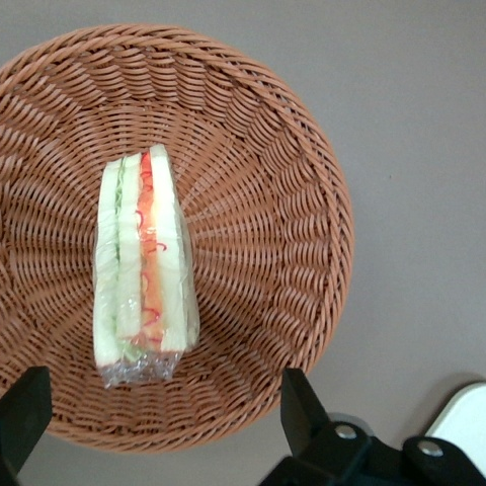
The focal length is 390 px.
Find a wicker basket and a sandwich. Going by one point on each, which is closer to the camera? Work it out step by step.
Wicker basket: at (277, 152), depth ≈ 27.6 cm
Sandwich: at (144, 268), depth ≈ 21.4 cm
Comparison: 21.4 < 27.6
Answer: sandwich
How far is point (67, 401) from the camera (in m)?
0.295
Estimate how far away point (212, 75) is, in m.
0.255
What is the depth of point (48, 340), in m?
0.316
